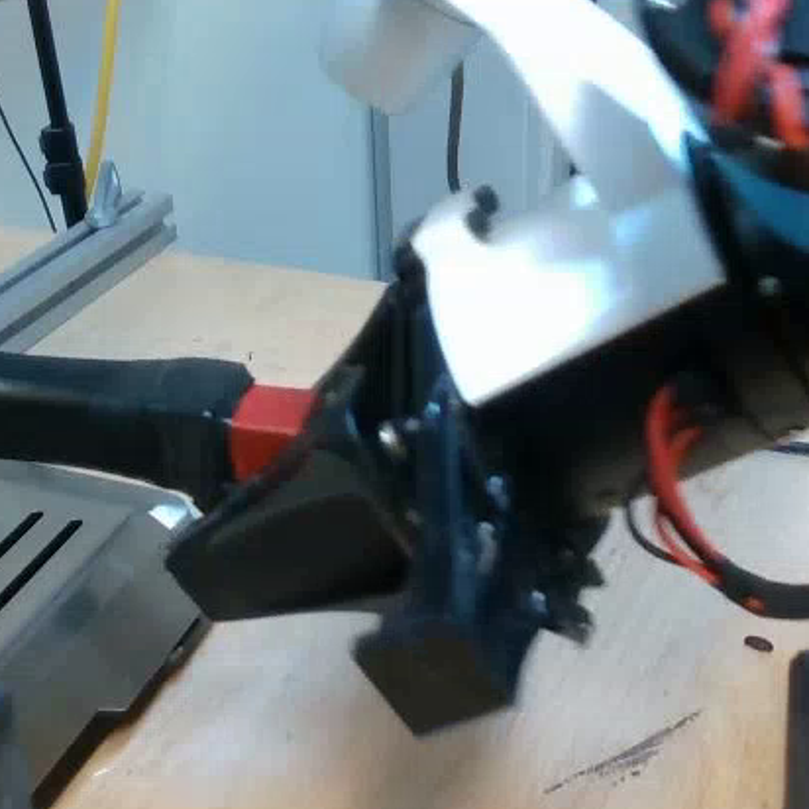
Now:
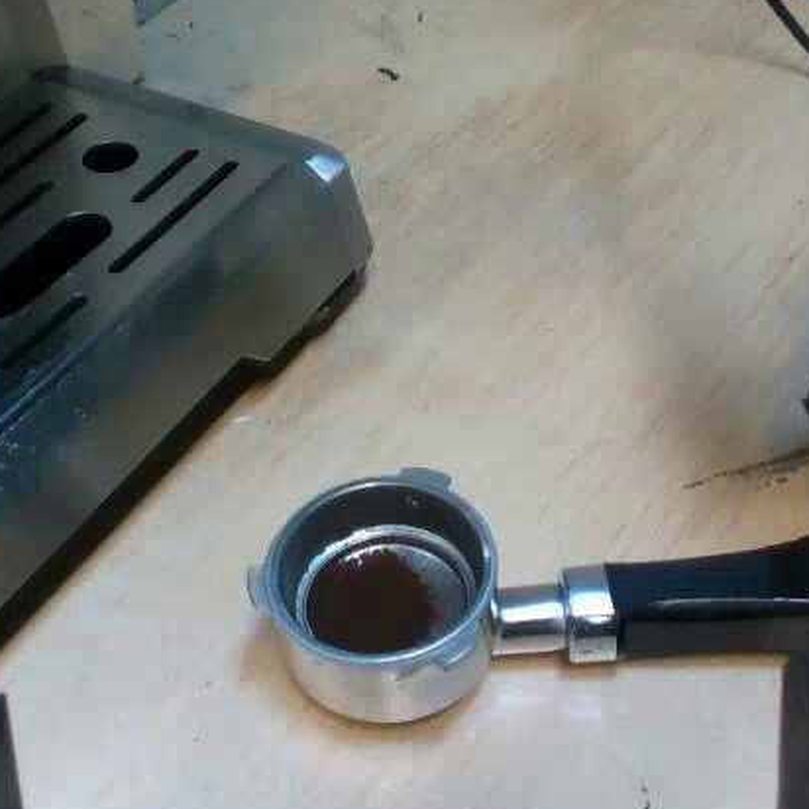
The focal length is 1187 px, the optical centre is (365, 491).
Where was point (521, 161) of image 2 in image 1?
hidden
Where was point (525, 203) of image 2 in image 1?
hidden
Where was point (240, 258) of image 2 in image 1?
[90, 614]
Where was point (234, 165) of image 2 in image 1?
[78, 524]
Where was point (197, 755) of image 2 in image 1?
out of view
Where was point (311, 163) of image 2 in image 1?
[154, 513]
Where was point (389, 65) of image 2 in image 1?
hidden
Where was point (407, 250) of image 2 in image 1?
hidden
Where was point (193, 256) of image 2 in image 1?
[42, 618]
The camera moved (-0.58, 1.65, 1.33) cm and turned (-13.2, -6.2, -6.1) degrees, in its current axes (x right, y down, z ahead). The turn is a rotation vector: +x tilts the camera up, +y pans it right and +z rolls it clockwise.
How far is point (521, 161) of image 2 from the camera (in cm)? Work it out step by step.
Same point in image 1: hidden, so can't triangulate
Estimated depth ~ 49.5 cm
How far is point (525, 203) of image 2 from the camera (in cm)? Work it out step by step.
Same point in image 1: hidden, so can't triangulate
Estimated depth ~ 47.5 cm
